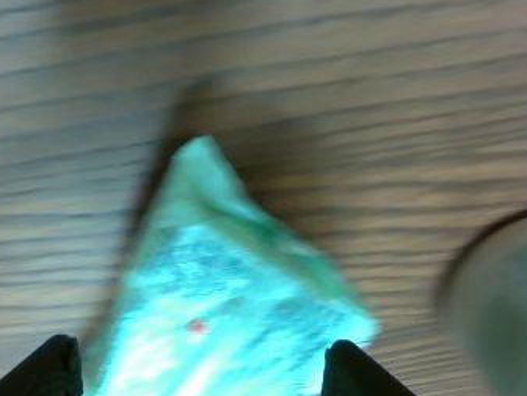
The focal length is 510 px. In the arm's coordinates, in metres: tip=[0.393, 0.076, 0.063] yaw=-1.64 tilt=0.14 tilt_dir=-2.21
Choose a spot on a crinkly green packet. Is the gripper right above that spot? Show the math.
Crinkly green packet: pixel (237, 304)
Where the gripper would land: (190, 256)
Offset right in the picture ~ 0.012 m
Offset up in the picture ~ -0.014 m
Picture right, in the arm's axes = (cos(yaw), sin(yaw)) = (cos(-1.64), sin(-1.64)) = (-0.069, -0.998)
Picture up, in the arm's axes = (-sin(yaw), cos(yaw)) = (0.998, -0.069)
Move = offset right * picture right + offset up * picture up = 0.012 * (-0.069, -0.998) + (-0.014) * (0.998, -0.069) = (-0.015, -0.011) m
Target = tip + move = (0.393, 0.076) + (-0.015, -0.011) = (0.378, 0.065) m
Distance to move = sqrt((-0.015)**2 + (-0.011)**2) = 0.019 m
Lined up (within 0.02 m)? 0.019 < 0.02, so yes
